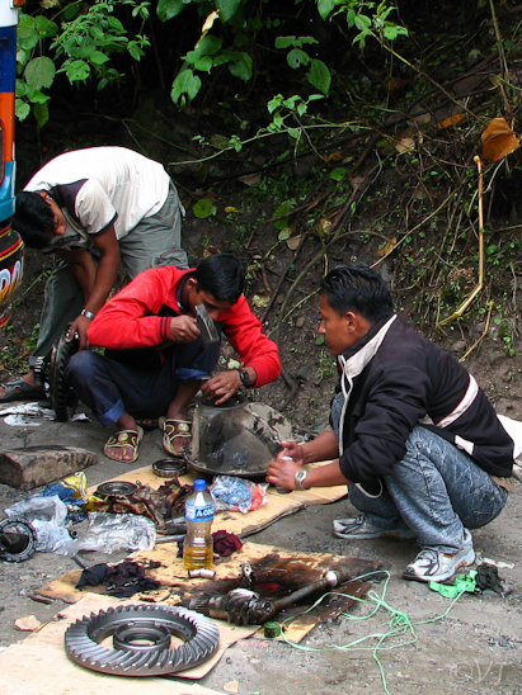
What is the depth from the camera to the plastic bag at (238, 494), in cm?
399.4
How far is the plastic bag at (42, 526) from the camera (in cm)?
377.7
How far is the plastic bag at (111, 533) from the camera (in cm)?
368.2
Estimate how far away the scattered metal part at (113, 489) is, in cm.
399.0
